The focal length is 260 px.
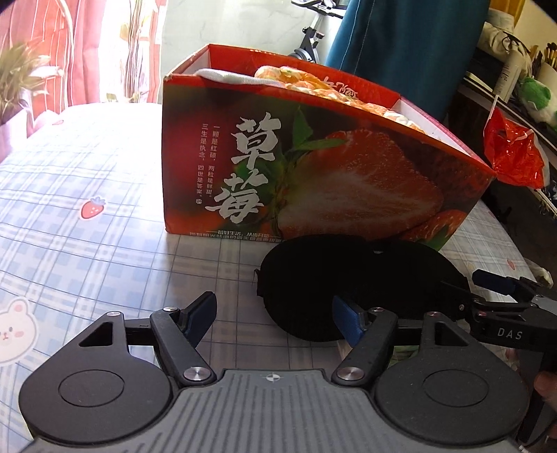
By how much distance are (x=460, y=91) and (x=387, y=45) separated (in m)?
0.272

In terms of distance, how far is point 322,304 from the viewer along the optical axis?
18.3cm

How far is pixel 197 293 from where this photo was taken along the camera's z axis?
17.8 cm

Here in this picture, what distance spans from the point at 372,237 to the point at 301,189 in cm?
9.6

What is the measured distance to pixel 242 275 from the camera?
7.83 inches

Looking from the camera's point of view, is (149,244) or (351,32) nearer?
(149,244)

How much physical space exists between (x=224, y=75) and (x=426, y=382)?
0.513ft

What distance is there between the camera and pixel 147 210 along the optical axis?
0.220 m

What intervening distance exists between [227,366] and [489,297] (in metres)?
0.330

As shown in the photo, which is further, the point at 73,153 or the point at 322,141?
the point at 73,153

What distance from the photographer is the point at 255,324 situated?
17.3cm

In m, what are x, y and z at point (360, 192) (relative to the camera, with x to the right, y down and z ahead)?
(0.067, -0.033, 0.194)

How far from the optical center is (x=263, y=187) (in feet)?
0.598

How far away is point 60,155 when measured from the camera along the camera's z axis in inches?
9.67

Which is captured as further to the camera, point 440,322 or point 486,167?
point 486,167

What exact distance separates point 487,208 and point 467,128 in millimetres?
303

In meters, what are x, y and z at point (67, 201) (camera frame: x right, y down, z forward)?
(-0.208, -0.033, 0.200)

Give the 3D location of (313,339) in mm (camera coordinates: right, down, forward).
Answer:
(27, 73, 170)

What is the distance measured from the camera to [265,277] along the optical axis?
188 mm

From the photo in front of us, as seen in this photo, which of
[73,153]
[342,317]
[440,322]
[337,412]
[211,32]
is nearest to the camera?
[337,412]

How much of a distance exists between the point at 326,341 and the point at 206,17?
2.029 metres

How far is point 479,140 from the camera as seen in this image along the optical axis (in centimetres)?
54.7

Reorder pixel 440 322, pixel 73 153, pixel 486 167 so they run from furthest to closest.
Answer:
1. pixel 73 153
2. pixel 486 167
3. pixel 440 322
